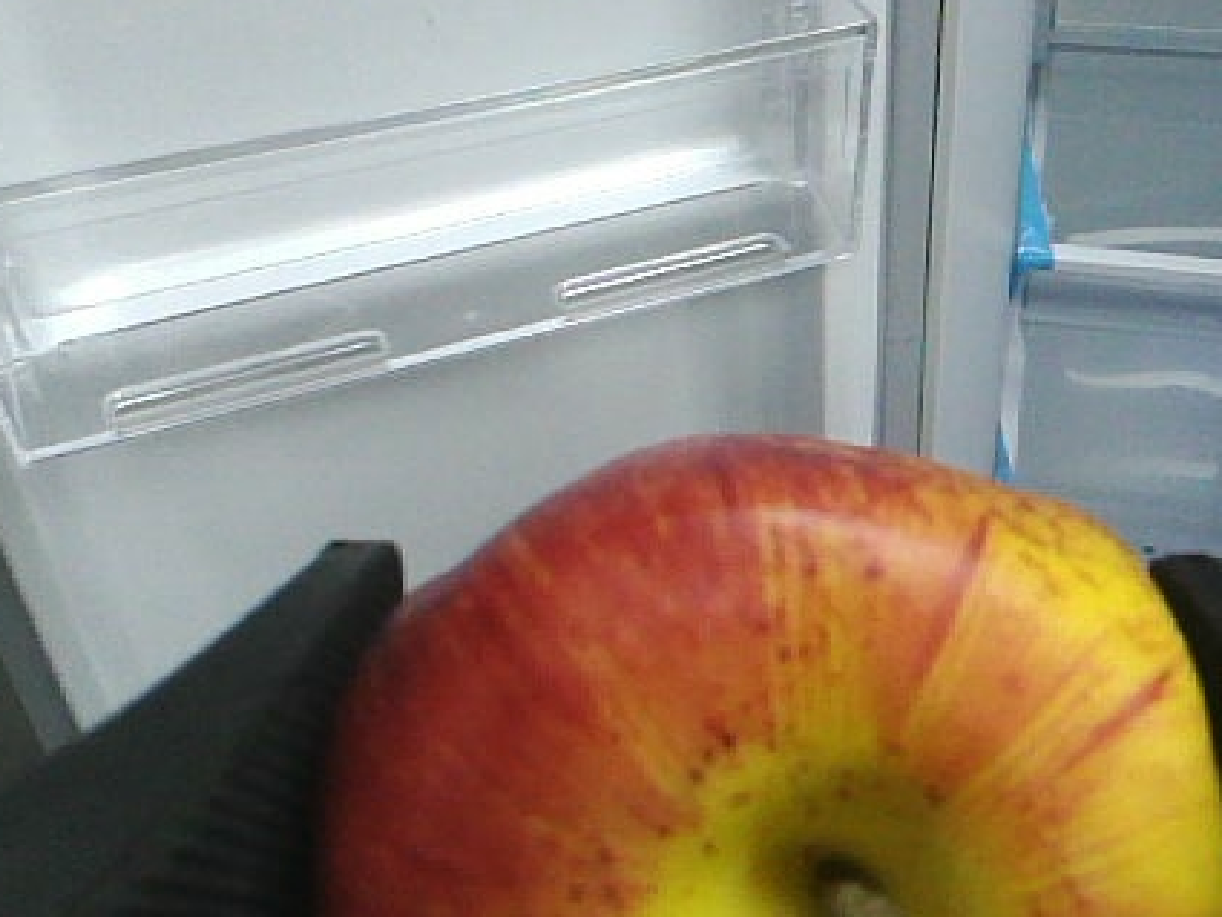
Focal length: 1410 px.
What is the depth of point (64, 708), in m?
0.52
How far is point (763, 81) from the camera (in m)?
0.51
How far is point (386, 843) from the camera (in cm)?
7.3
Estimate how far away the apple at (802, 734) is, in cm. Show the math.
Actual size ~ 5.8 cm
Edges: (337, 734), (1206, 734)
Apparent size = 1206 - 337 = 869 px
Depth = focal length * actual size / apparent size = 1410 * 5.8 / 869 = 9.4 cm
